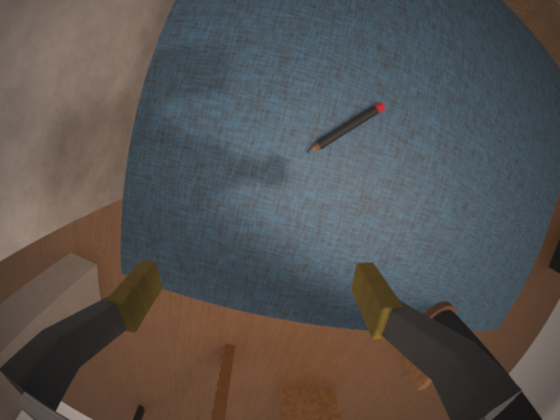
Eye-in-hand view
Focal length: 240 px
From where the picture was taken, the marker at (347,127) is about 28.2cm away.
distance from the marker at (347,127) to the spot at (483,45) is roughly 33.8cm
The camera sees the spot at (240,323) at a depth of 134.7cm.
